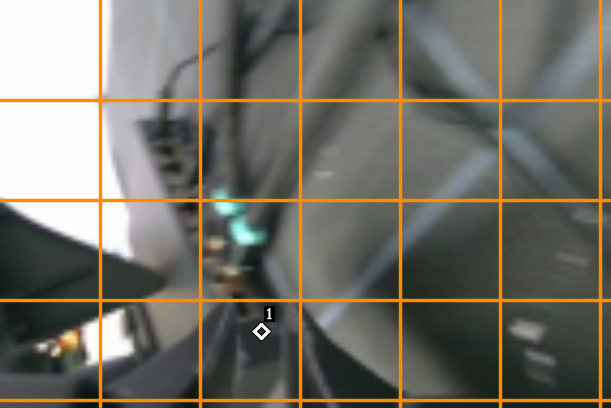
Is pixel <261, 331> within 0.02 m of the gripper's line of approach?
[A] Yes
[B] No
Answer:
B
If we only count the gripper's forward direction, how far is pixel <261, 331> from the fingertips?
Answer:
0.014 m
